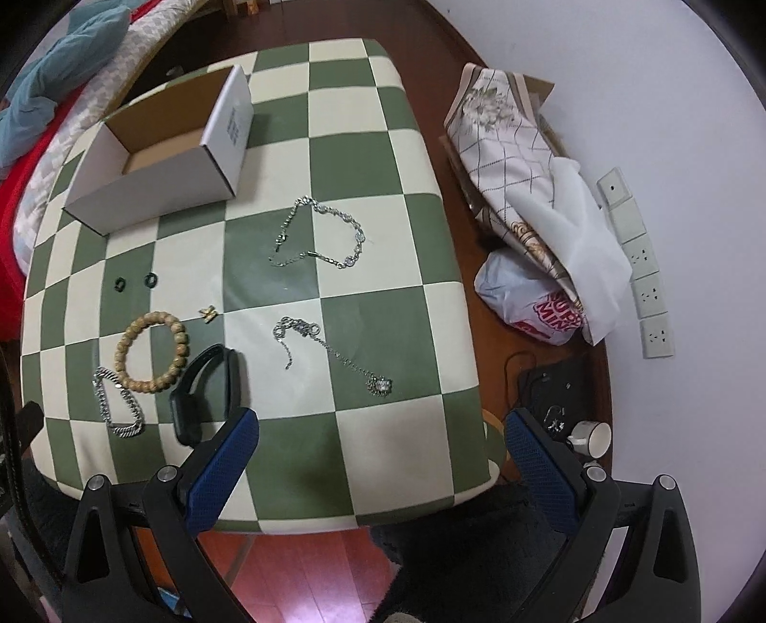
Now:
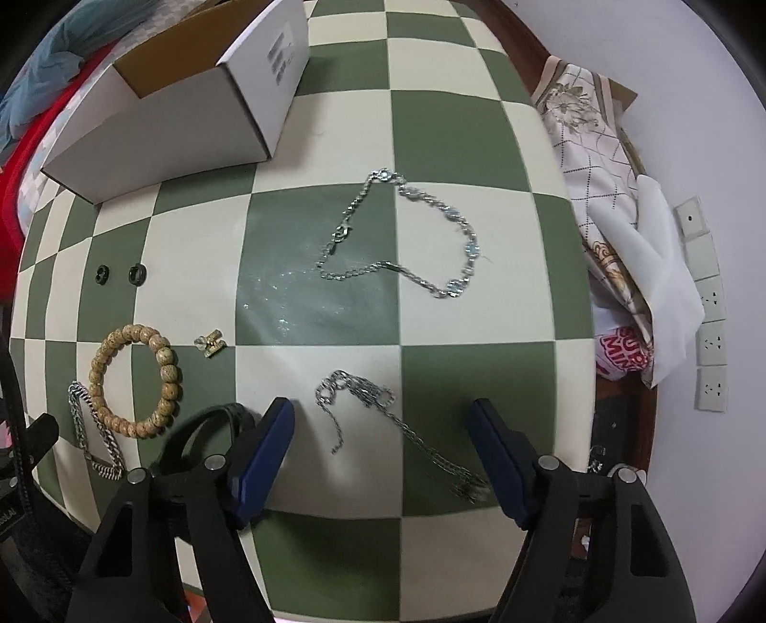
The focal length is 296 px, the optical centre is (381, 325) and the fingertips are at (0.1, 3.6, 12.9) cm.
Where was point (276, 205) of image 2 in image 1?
[241, 226]
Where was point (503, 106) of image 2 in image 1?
[389, 135]
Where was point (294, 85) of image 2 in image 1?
[245, 140]
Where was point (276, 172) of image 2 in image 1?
[239, 206]
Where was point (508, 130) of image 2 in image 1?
[390, 153]
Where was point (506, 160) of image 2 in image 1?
[387, 175]
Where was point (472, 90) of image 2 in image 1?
[367, 127]
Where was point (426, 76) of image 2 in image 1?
[334, 122]
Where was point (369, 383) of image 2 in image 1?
[303, 321]
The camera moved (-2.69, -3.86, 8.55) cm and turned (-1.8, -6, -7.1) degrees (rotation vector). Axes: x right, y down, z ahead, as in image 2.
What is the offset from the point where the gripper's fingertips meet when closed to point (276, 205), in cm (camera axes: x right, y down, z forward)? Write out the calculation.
In image 1: (241, 226)
Lens distortion: too large to triangulate
Estimated depth ≈ 13.4 cm
Right of the camera ≈ -5.3 cm
Down from the camera ≈ -6.1 cm
Offset = (right, down, depth) − fingertips = (-5.3, -6.1, 13.4) − (0.1, 3.6, 12.9) = (-5.4, -9.7, 0.5) cm
Between the fingers? no
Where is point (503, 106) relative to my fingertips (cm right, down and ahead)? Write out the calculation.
In image 1: (389, 135)
Lens distortion: too large to triangulate
Estimated depth ≈ 14.5 cm
Right of the camera ≈ 8.2 cm
Down from the camera ≈ -14.7 cm
Offset = (right, down, depth) − fingertips = (8.2, -14.7, 14.5) − (0.1, 3.6, 12.9) = (8.1, -18.3, 1.6) cm
Between the fingers? no
